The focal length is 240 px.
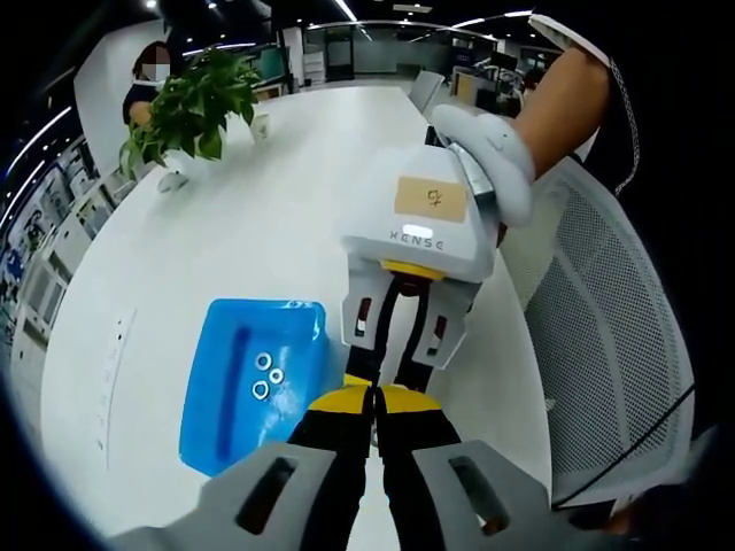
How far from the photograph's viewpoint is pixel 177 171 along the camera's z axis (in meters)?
0.46

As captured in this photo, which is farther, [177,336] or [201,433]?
[177,336]

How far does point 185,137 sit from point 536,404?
70.7 centimetres

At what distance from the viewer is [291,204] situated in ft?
1.24

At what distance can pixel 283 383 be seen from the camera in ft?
0.67

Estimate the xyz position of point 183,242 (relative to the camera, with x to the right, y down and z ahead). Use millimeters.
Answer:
(-341, -61, 339)

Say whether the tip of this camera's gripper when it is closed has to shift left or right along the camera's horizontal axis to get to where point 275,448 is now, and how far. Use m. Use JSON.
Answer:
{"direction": "left", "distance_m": 0.031}

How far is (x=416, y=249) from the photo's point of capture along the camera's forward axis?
0.261 feet

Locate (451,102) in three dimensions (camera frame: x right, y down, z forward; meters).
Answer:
(1.470, -3.185, 3.422)

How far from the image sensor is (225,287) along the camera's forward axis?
278 mm

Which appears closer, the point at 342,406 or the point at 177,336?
the point at 342,406

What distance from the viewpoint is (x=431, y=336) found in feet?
0.48

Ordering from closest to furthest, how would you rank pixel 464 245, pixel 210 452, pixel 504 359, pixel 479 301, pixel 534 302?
1. pixel 464 245
2. pixel 210 452
3. pixel 504 359
4. pixel 479 301
5. pixel 534 302

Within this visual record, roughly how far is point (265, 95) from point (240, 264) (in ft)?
8.33

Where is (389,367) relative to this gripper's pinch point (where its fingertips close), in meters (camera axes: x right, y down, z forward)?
(0.014, 0.028, 0.103)

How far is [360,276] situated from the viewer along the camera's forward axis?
15.2cm

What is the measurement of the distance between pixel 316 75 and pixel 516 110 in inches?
190.59

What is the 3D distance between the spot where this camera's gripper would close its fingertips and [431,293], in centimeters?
6.4

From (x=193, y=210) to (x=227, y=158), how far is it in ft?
0.84

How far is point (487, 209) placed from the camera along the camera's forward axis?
3.46 inches

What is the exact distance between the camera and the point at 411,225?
7.9cm

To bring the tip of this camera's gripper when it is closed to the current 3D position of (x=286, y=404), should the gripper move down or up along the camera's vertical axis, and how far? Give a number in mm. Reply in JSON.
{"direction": "down", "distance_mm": 60}

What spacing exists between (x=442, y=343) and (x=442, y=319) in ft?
0.05

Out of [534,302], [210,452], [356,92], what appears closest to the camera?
[210,452]

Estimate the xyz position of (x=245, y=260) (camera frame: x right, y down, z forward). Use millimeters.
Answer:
(-177, -23, 306)

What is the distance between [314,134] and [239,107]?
0.848 ft
